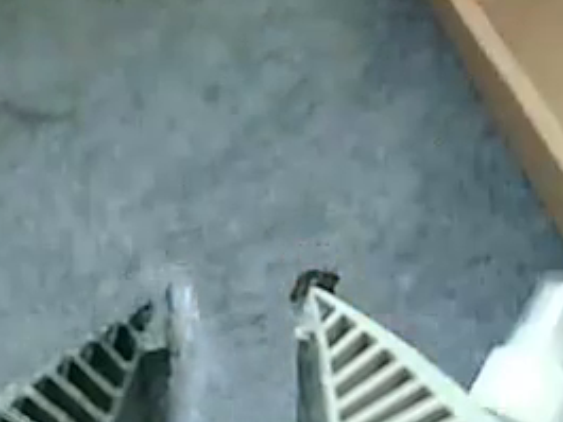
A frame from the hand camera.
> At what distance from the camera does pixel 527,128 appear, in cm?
24cm
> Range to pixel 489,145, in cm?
28cm
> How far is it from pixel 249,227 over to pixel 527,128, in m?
0.09m
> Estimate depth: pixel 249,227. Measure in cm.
29cm
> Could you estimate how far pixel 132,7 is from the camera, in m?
0.34m
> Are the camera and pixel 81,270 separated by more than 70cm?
no
